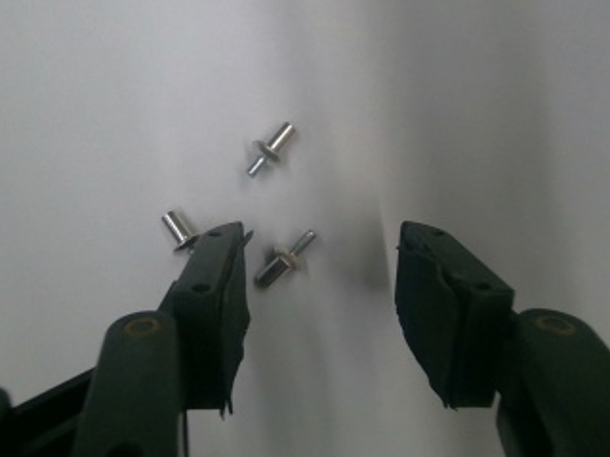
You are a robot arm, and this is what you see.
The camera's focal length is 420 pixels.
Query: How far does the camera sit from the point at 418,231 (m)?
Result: approximately 0.089 m
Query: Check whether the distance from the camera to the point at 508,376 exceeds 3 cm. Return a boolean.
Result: true
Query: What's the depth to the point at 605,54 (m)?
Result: approximately 0.116 m
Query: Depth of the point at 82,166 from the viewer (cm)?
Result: approximately 10.6 cm
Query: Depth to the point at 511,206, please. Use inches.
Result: approximately 4.6 in
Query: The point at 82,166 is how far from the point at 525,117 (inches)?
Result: approximately 4.7 in
